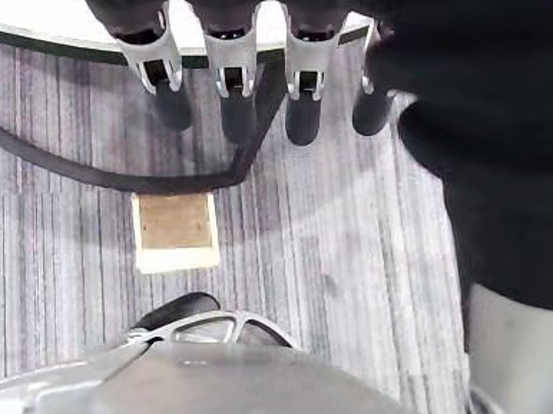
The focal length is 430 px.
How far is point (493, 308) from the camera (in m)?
0.07
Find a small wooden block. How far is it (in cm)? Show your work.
Location: (174, 224)
Edges: (135, 235), (215, 228)
Apparent span = √((215 - 135)² + (235 - 228)²) = 80 px
True span ≈ 10.1 cm
Depth = focal length · true span / apparent span = 430 · 10.1 / 80 = 54.3 cm
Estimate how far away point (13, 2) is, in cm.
24.7
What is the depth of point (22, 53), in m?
0.55
